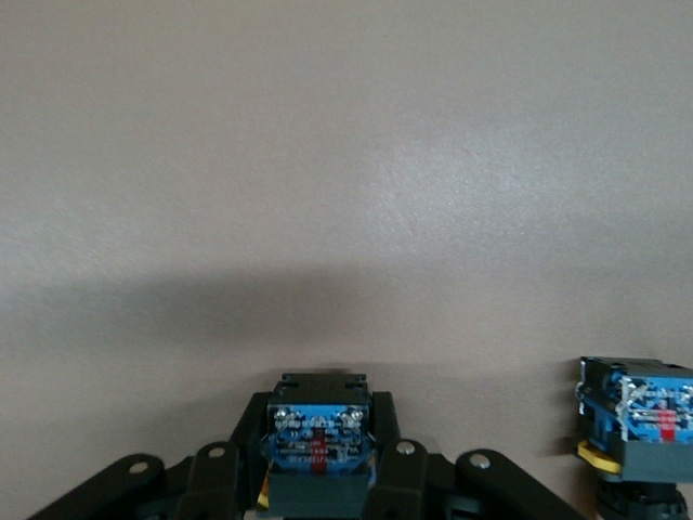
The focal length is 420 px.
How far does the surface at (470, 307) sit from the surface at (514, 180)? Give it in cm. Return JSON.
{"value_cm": 5.4}

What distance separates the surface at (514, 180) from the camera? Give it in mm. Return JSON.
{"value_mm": 168}

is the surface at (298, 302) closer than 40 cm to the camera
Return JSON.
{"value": true}

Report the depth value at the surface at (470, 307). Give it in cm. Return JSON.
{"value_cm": 16.9}

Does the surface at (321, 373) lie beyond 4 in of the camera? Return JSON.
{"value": true}

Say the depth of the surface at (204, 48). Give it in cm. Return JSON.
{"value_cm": 16.7}

